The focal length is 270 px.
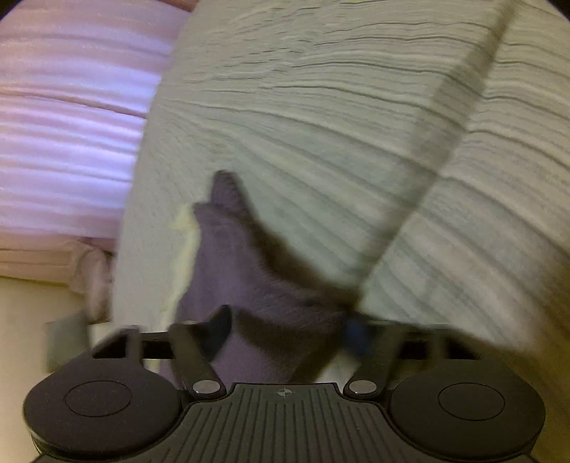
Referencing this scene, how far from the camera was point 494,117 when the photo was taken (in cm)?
10.3

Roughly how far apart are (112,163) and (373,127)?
1.507m

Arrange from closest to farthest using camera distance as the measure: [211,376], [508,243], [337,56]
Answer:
[211,376]
[508,243]
[337,56]

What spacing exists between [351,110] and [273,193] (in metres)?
0.105

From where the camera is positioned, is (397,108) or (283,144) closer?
(397,108)

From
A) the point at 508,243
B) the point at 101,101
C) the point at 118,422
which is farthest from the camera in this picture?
the point at 101,101

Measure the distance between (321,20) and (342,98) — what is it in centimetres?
13.4

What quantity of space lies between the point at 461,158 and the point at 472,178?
0.013m

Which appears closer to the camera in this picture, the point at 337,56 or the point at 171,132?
the point at 337,56

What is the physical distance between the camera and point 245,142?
0.293 metres

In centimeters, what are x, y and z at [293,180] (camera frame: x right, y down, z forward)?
(0.6, -5.8, 22.6)

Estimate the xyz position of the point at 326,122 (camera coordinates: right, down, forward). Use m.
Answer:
(0.033, -0.104, 0.202)

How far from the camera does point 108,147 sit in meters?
1.135

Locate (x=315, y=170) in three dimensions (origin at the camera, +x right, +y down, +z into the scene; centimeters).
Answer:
(2.3, -6.3, 20.9)

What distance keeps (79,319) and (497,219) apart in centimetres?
169.9

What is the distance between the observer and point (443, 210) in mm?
131

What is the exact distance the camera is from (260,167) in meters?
0.265

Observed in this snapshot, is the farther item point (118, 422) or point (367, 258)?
point (367, 258)

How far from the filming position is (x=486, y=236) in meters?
0.113

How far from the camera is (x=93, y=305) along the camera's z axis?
1186 mm

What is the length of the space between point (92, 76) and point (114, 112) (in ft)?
0.843

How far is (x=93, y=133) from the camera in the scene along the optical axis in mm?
1043

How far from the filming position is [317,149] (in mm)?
208
